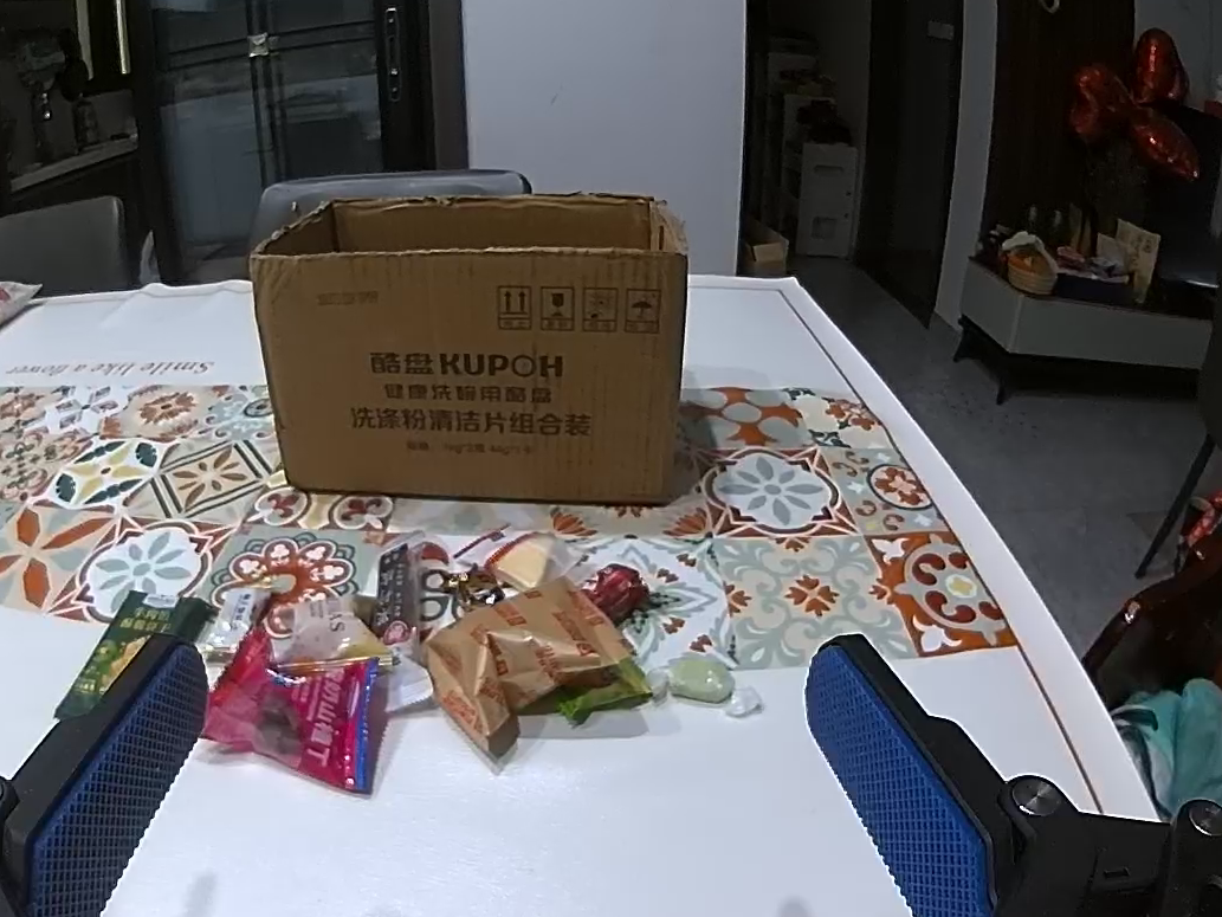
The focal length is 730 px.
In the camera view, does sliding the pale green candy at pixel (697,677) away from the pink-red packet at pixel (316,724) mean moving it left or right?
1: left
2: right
2: right

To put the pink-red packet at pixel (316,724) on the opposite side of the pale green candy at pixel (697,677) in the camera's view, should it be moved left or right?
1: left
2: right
2: right

